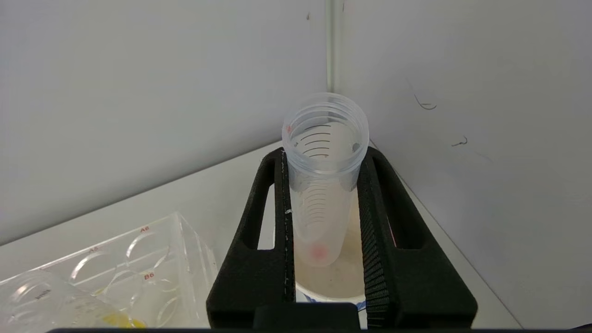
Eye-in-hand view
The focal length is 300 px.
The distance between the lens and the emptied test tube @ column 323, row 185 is 12 cm.
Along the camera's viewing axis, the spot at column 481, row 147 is 19 cm out.
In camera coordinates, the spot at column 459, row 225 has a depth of 24 cm.
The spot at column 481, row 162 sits 19 cm from the camera.
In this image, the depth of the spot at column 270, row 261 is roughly 8 cm.
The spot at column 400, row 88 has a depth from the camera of 24 cm.
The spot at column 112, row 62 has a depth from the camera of 24 cm.
